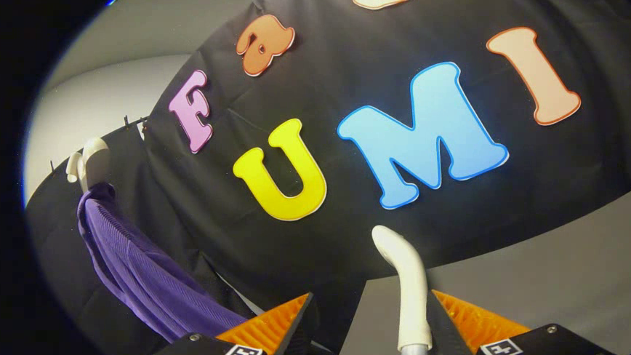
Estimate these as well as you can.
- depth reading for the spot at (229, 142): 0.813 metres.
- camera distance difference the spot at (449, 260) vs the spot at (491, 156): 0.122 metres.
- the spot at (371, 161) observed depth: 0.604 metres.
- farther target (the spot at (290, 87), the spot at (195, 76)): The spot at (195, 76).
- the spot at (448, 223) distance from lens: 0.539 metres.
